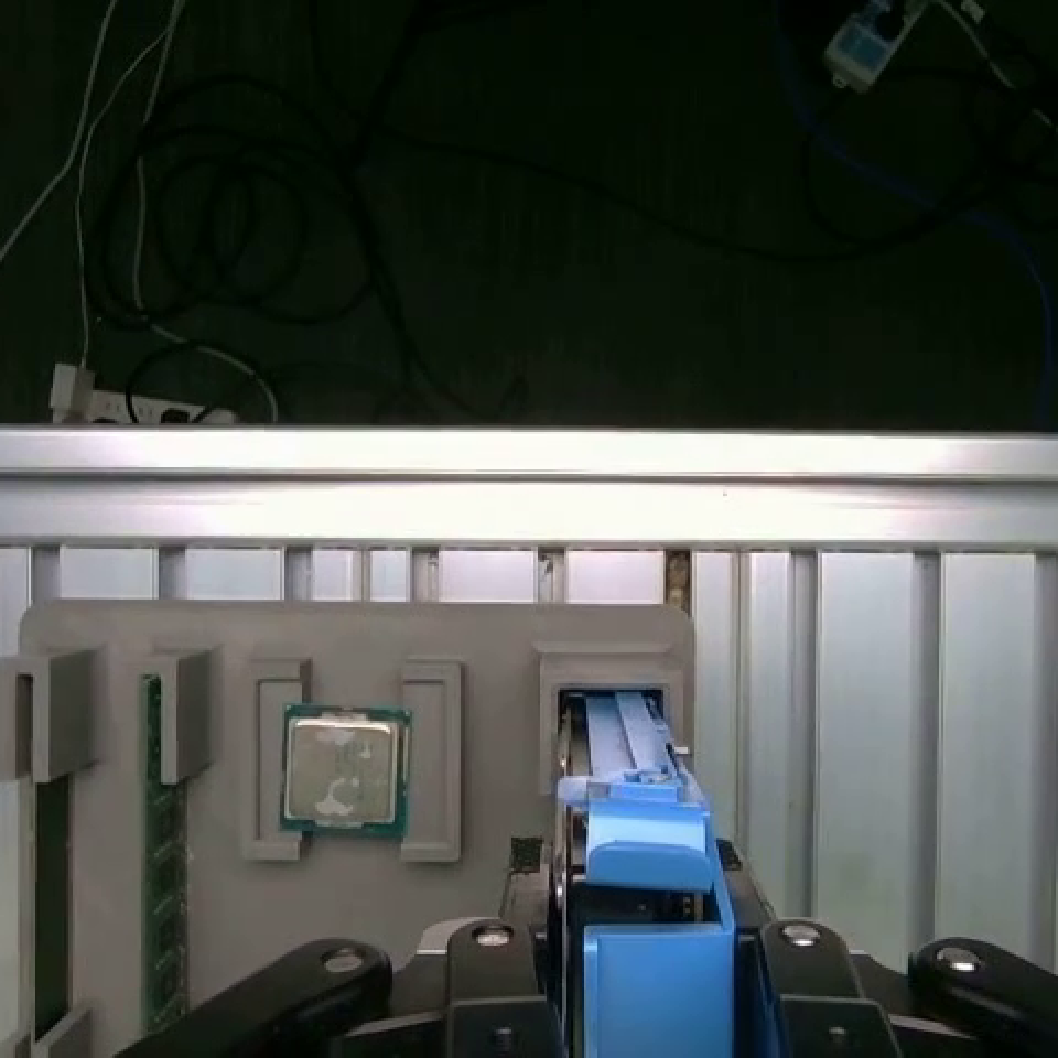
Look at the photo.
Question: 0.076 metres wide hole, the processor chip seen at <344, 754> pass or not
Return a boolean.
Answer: True

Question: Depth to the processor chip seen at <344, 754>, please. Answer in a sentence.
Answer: The processor chip seen at <344, 754> lies at roughly 25.4 centimetres from the camera.

